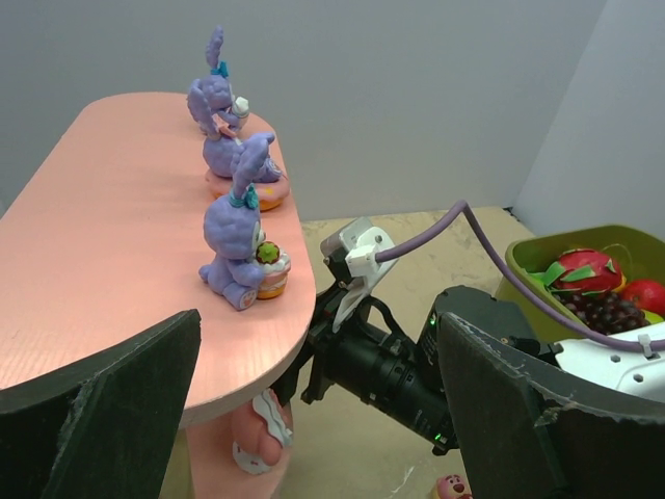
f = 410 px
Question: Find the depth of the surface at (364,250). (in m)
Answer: 0.279 meters.

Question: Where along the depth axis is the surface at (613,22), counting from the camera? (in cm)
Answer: 86.8 centimeters.

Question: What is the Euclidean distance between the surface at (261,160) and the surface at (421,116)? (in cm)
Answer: 79.2 centimeters.

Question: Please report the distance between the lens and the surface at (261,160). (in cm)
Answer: 17.4 centimeters.

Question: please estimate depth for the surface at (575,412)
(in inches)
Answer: 2.5 inches.

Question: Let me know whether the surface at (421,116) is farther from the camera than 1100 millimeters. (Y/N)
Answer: N.

